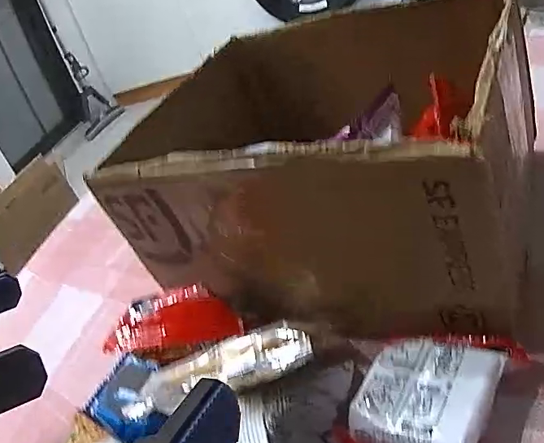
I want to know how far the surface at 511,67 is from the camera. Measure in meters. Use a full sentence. The depth of the surface at 511,67 is 0.210 meters.
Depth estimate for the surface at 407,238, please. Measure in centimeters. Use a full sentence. Looking through the camera, the surface at 407,238 is about 18.5 centimeters away.
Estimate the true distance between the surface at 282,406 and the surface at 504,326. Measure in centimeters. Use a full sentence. As the crow flies, the surface at 282,406 to the surface at 504,326 is 10.1 centimeters.
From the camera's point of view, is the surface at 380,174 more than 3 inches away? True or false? true
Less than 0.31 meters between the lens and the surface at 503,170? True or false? true
